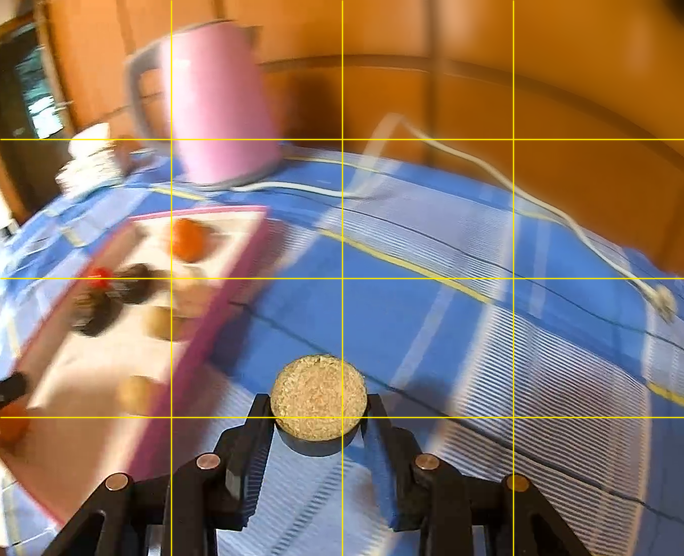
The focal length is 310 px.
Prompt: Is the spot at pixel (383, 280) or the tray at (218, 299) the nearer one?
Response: the tray at (218, 299)

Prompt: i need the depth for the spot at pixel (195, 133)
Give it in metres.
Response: around 0.339 m

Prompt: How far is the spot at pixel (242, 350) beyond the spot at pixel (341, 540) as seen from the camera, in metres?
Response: around 0.089 m

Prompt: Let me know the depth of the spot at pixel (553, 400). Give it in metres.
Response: around 0.165 m

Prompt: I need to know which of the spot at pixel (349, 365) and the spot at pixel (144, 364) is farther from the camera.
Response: the spot at pixel (144, 364)

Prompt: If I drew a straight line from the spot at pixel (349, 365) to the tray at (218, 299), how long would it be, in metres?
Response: around 0.139 m

